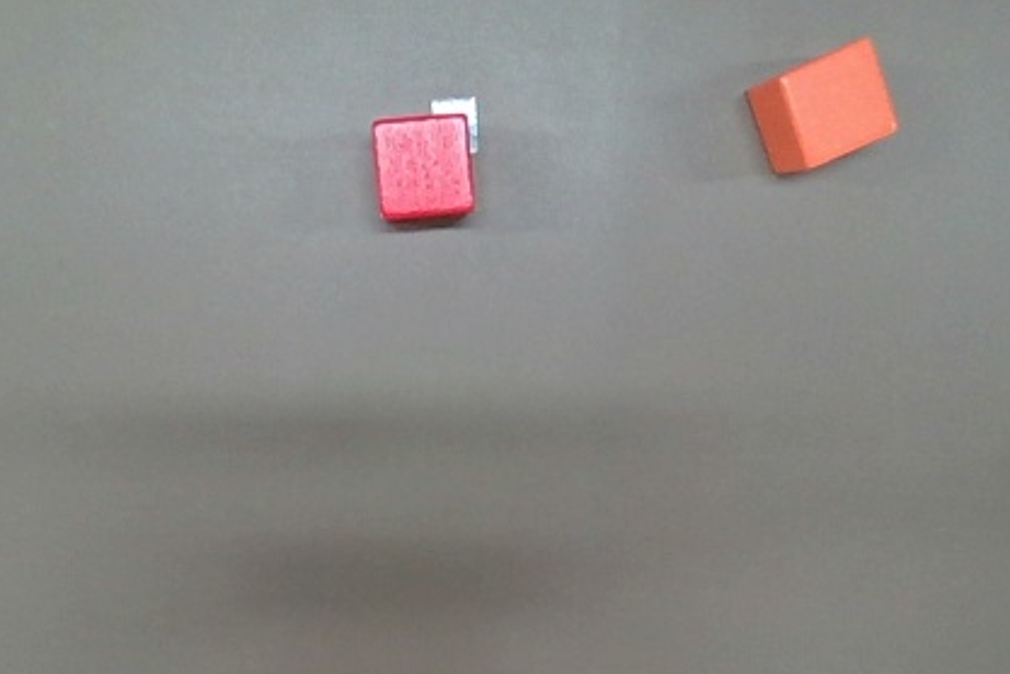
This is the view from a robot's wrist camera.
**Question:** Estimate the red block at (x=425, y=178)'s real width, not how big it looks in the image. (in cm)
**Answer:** 4.8cm

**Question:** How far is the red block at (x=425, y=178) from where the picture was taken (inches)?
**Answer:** 19.0in

